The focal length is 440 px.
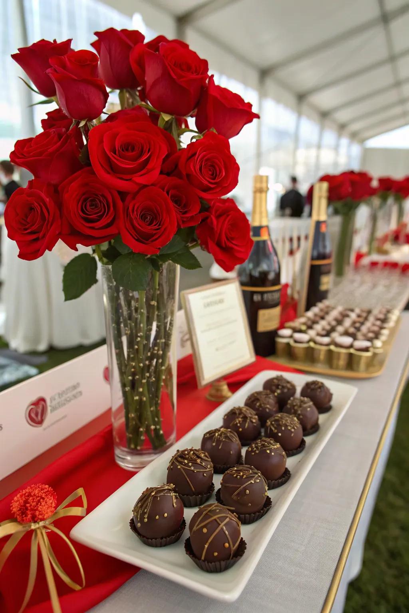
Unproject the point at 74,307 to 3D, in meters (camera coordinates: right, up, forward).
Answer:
(-0.97, 0.00, 3.29)

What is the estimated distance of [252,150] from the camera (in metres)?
8.96

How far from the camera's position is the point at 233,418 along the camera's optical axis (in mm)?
699

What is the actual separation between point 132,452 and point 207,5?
6571 mm

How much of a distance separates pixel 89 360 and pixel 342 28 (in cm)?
862

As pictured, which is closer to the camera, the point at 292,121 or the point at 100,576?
the point at 100,576

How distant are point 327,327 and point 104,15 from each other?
526 cm

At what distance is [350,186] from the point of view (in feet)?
6.55

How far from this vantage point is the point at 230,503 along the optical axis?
0.52 m

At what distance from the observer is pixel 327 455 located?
729 mm

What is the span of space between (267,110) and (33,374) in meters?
8.42

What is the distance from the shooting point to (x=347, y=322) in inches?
48.7

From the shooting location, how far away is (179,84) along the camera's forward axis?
20.5 inches

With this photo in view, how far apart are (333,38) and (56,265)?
7154 mm

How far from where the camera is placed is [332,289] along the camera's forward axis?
1.93 metres

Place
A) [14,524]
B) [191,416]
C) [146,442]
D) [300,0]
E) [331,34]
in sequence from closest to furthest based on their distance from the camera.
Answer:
1. [14,524]
2. [146,442]
3. [191,416]
4. [300,0]
5. [331,34]

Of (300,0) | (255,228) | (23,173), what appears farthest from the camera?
(300,0)

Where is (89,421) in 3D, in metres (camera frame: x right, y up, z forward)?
(-0.21, -0.21, 0.81)

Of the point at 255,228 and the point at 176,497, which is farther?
the point at 255,228

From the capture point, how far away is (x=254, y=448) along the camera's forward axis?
0.61 m

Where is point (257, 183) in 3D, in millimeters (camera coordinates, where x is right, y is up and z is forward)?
(131, 307, 1098)

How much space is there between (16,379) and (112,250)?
2381 mm

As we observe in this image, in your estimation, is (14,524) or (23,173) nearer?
(14,524)
